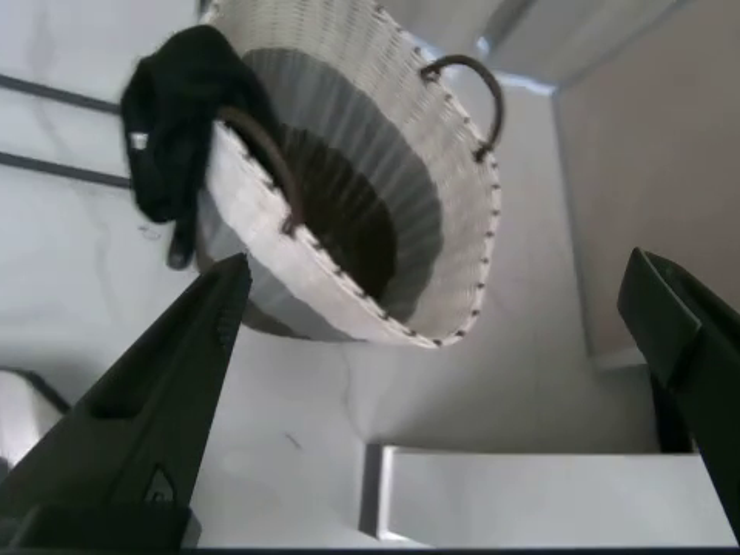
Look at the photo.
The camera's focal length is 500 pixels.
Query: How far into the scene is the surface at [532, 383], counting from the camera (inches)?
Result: ~44in
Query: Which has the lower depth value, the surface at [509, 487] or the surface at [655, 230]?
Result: the surface at [509, 487]
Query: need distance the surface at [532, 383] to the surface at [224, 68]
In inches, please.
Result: ~36in
